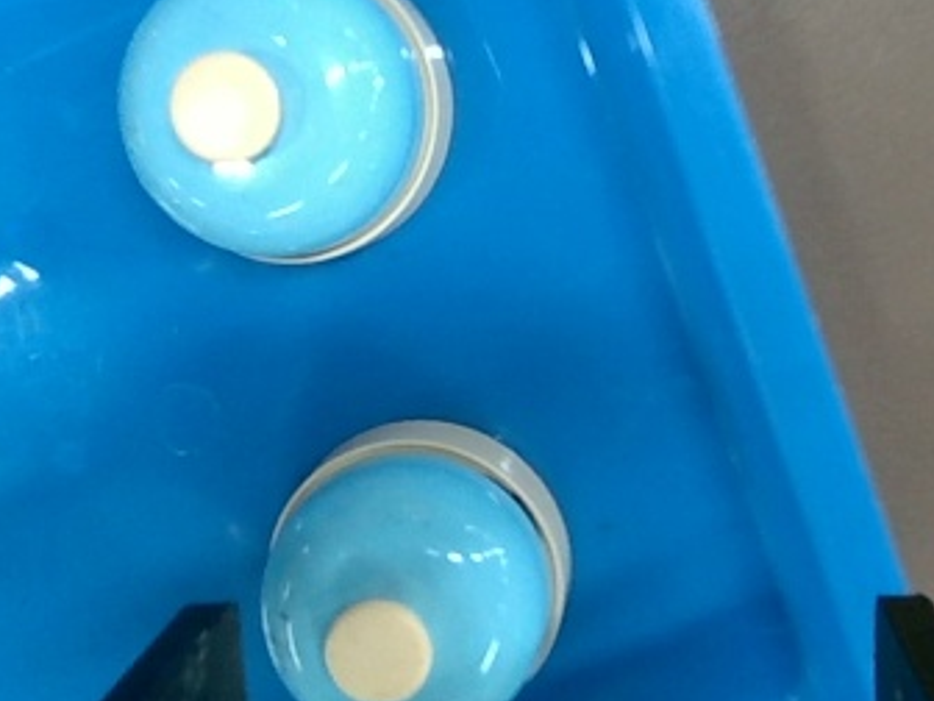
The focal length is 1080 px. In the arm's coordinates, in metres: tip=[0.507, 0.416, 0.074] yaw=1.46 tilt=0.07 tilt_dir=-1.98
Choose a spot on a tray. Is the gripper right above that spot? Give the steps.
Tray: at (749, 363)
Going straight down, the gripper lands at: (601, 462)
Error right in the picture: about 0.031 m
Error up in the picture: about 0.030 m
Picture right, in the arm's axes = (cos(yaw), sin(yaw)) = (cos(1.46), sin(1.46)) = (0.111, 0.994)
Picture up, in the arm's axes = (-sin(yaw), cos(yaw)) = (-0.994, 0.111)
Move = error right * picture right + error up * picture up = 0.031 * (0.111, 0.994) + 0.030 * (-0.994, 0.111) = (-0.026, 0.034) m
Goal = tip + move = (0.507, 0.416) + (-0.026, 0.034) = (0.481, 0.450) m
Length of the move = sqrt((-0.026)^2 + 0.034^2) = 0.043 m
Lined up (within 0.02 m)? 0.043 >= 0.02, so no
